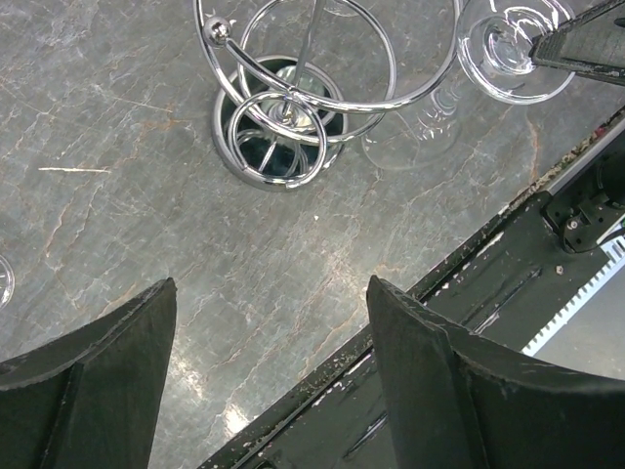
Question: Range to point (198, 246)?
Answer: 16.8 inches.

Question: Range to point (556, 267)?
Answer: 20.0 inches.

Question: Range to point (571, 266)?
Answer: 20.2 inches.

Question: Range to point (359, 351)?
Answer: 17.9 inches.

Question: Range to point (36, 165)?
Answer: 15.7 inches.

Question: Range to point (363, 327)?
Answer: 18.0 inches.

